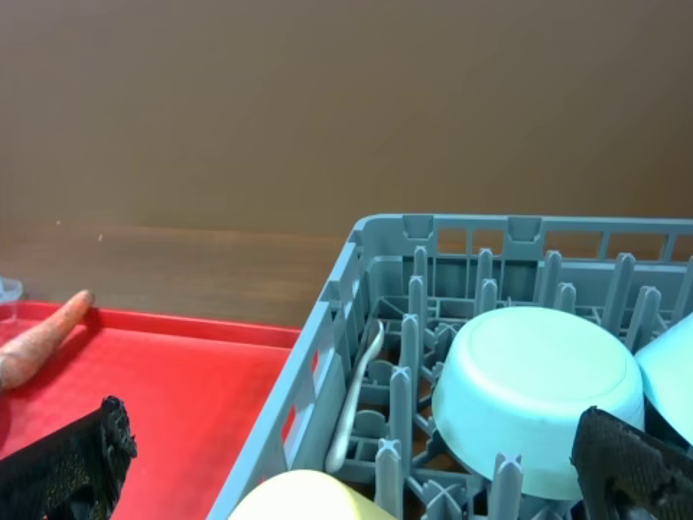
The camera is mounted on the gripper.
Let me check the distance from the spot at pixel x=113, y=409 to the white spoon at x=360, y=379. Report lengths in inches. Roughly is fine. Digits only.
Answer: 11
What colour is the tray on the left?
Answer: The tray is red.
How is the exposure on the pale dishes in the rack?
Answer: The pale dishes are brightly lit and look a bit washed out.
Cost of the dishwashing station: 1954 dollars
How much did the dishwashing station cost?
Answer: The dishwashing station cost 1954 dollars.
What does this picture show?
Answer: A robot or hand-held gripper is over a grey-blue dish rack holding upside-down dishes and a pale utensil, next to a red tray with a carrot on it.
